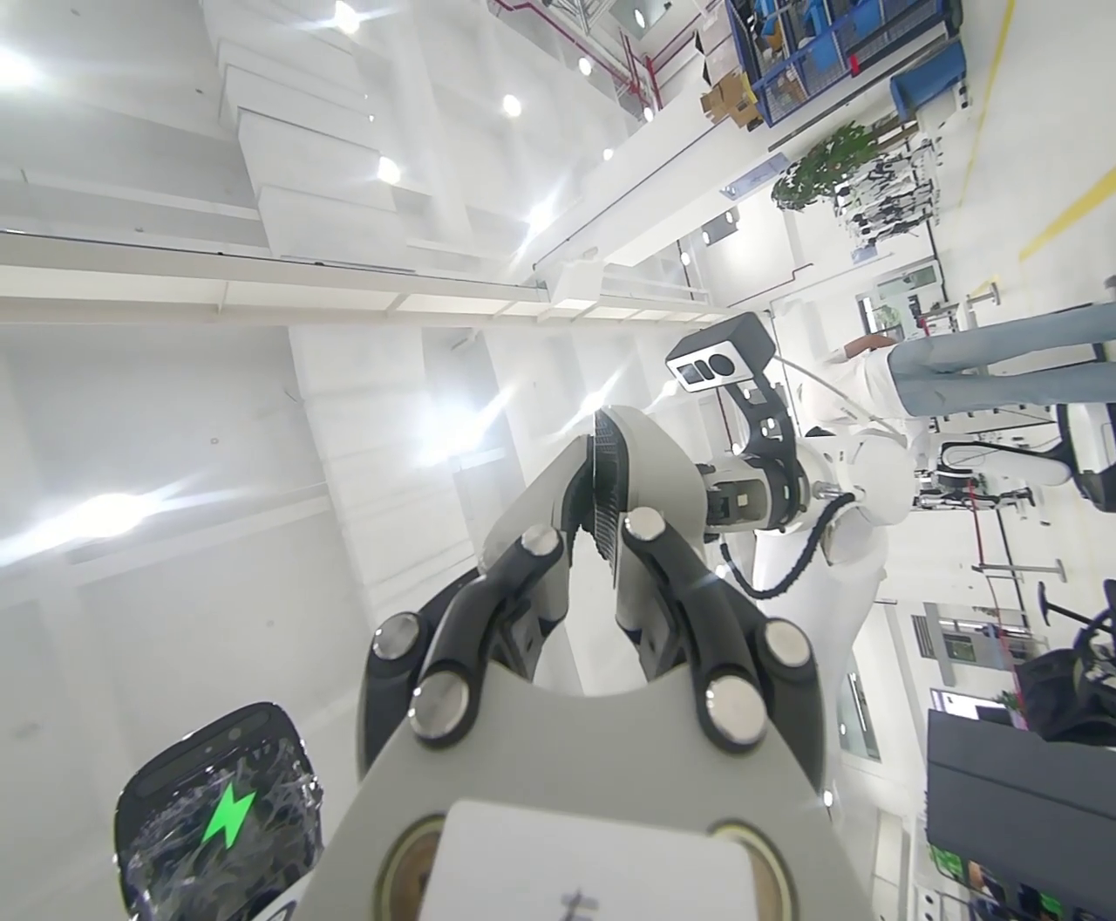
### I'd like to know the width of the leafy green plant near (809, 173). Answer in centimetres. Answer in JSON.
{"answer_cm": 57.7}

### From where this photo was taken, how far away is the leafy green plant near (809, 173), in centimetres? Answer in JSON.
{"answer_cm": 467.0}

